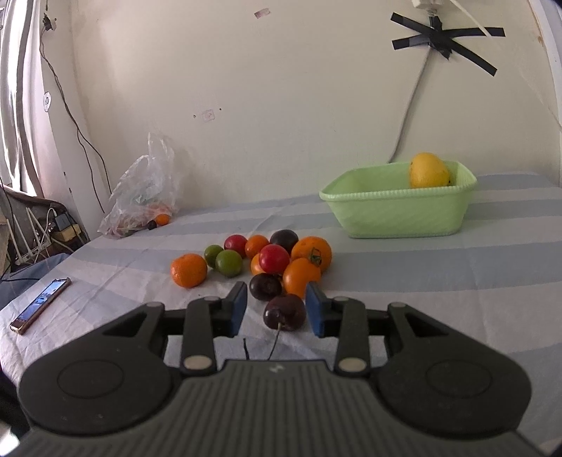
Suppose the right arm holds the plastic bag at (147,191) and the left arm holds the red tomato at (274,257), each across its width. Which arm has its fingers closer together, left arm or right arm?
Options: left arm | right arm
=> left arm
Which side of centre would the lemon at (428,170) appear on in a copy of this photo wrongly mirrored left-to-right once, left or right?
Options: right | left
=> left
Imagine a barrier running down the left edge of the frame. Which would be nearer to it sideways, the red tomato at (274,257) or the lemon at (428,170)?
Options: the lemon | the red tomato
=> the red tomato
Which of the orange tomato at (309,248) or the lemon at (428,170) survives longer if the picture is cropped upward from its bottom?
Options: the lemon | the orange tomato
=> the lemon
